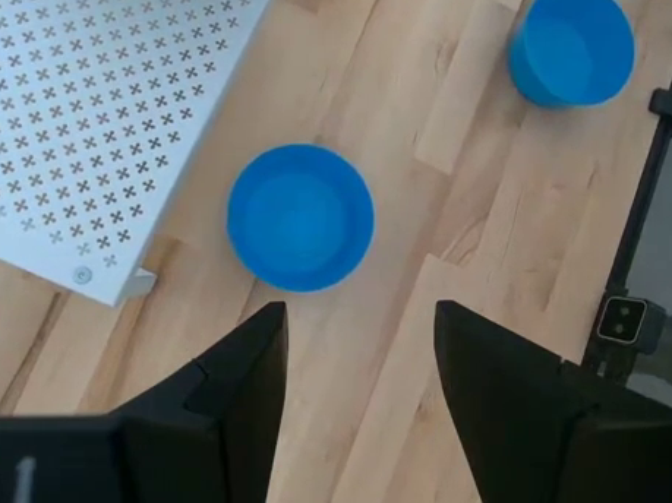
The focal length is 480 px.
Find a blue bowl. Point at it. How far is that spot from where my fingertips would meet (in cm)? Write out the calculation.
Where the fingertips would meet: at (365, 327), depth: about 11.0 cm
Blue bowl: at (299, 212), depth: about 42.6 cm
Forward = object depth - fingertip depth = 42.6 - 11.0 = 31.6 cm
Right of the fingertips: about -3.0 cm
Down from the fingertips: about -4.7 cm
Straight-line distance = sqrt(forward^2 + right^2 + down^2) = sqrt(31.6^2 + (-3.0)^2 + (-4.7)^2) = 32.1 cm
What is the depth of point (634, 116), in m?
0.510
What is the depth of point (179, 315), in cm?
40.4
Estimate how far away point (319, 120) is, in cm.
43.9
